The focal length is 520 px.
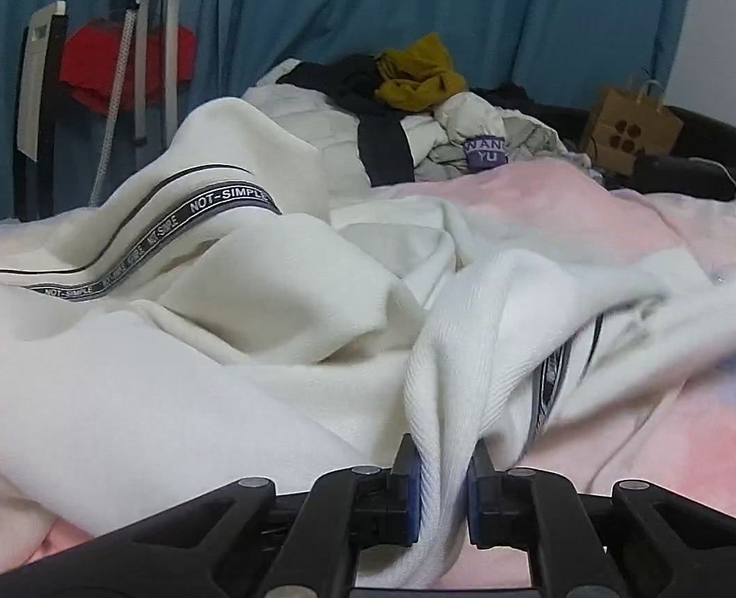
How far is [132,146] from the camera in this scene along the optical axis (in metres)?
1.330

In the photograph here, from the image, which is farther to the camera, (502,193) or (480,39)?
(480,39)

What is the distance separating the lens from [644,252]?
22.09 inches

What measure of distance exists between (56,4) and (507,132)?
1.091m

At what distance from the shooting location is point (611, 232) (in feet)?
1.892

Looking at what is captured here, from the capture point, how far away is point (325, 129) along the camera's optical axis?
112.8 centimetres

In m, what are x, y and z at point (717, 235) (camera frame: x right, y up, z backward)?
(0.521, 0.105, -0.655)

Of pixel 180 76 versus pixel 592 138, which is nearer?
pixel 180 76

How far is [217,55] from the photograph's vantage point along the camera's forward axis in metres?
1.344

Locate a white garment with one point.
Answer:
(217, 320)

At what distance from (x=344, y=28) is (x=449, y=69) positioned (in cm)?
42.0

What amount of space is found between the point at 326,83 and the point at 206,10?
444 millimetres

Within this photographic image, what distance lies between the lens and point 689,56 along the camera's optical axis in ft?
5.426

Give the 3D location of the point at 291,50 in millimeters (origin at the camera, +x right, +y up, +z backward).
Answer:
(-244, 732, -1407)

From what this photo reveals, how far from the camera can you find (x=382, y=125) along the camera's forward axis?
1139 mm

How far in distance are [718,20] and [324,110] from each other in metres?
1.598

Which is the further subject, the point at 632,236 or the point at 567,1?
the point at 567,1

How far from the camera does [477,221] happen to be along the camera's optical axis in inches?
22.32
